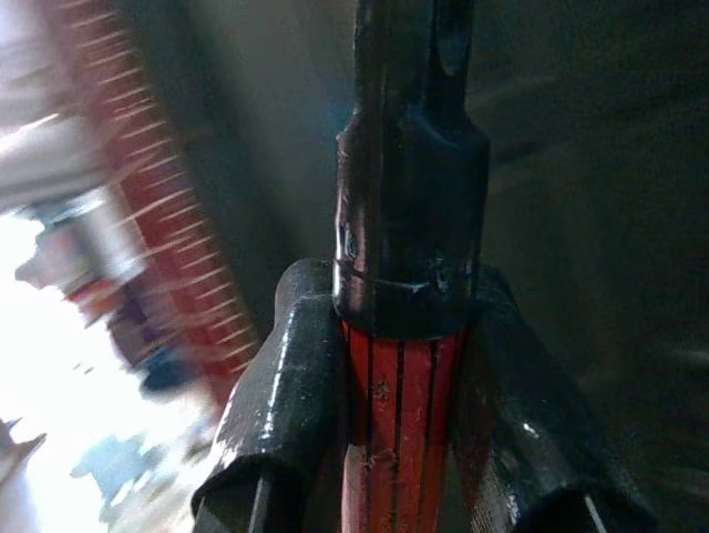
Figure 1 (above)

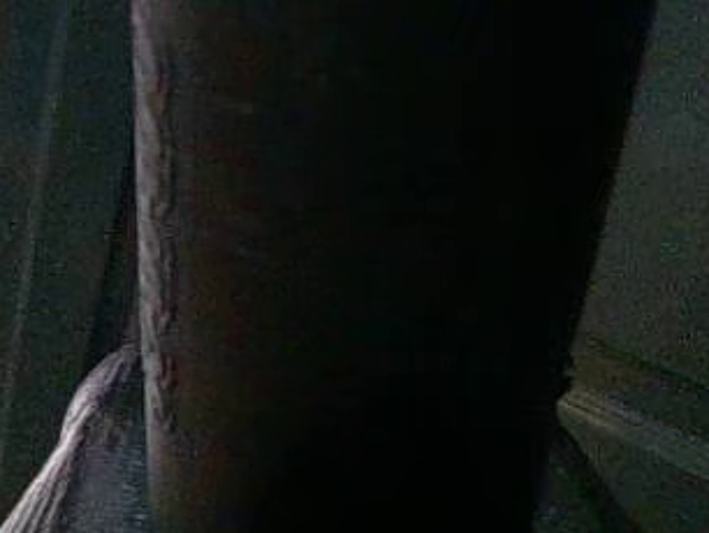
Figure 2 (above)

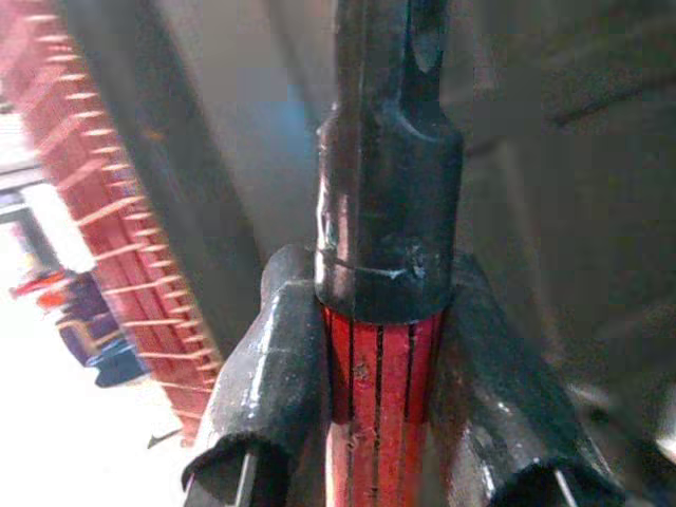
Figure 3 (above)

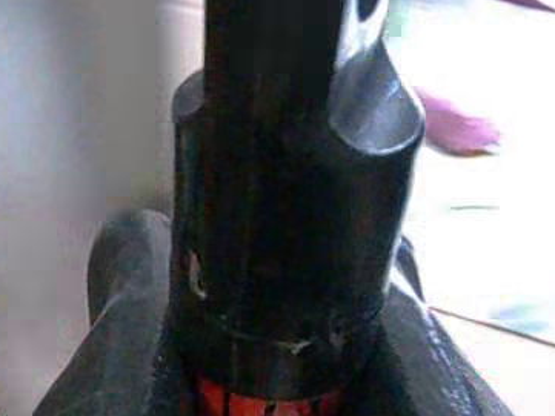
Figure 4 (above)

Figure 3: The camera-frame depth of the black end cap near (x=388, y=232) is 6.3 cm.
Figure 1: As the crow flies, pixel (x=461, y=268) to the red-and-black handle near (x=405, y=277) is 0.8 cm.
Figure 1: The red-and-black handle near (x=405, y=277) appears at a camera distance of 6.4 cm.
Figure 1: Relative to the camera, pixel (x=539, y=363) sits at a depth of 6.3 cm.
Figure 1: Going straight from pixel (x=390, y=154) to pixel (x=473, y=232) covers 1.6 cm.
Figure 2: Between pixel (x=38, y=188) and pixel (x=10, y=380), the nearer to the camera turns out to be pixel (x=38, y=188).
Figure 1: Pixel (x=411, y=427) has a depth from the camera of 7.5 cm.
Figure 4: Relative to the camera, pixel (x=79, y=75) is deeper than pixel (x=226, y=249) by 73.4 cm.
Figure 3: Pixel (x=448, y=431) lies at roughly 6.6 cm from the camera.
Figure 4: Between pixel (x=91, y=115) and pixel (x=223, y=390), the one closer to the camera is pixel (x=223, y=390).
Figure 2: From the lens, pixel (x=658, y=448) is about 46.8 cm away.
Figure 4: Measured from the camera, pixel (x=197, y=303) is 6.4 cm away.
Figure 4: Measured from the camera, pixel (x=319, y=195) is 5.5 cm away.
